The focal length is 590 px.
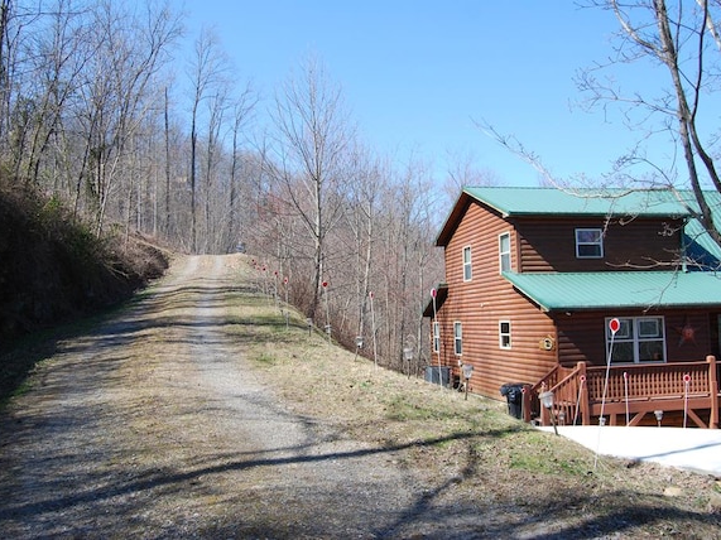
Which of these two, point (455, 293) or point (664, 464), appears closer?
point (664, 464)

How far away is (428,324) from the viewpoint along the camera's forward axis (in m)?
38.7

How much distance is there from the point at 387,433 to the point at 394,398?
2037mm

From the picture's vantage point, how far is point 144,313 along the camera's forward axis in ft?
66.3

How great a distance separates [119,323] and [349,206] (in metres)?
18.0

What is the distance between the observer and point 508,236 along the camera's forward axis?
17.9m

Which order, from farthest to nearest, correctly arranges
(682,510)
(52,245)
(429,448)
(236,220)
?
1. (236,220)
2. (52,245)
3. (429,448)
4. (682,510)

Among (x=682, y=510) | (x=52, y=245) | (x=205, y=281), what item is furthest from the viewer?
(x=205, y=281)

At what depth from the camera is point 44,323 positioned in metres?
16.5

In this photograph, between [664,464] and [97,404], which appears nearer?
[664,464]

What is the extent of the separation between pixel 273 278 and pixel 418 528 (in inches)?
913

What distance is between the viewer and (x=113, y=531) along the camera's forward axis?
16.1 feet

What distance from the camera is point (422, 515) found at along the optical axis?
5.39 metres

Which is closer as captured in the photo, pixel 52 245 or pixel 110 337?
pixel 110 337

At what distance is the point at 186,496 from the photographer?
5647 millimetres

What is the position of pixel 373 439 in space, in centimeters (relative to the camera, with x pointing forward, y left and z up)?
(775, -16, -222)

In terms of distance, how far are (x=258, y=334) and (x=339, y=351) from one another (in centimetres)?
246

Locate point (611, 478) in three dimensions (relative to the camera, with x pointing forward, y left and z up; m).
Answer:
(6.75, -2.85, -2.37)

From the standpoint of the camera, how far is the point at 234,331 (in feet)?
57.7

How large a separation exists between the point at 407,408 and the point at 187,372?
4.85 meters

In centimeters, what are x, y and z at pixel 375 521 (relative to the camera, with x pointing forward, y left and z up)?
(518, -13, -220)

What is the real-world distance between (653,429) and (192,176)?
159ft

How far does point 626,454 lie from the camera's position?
8192 mm
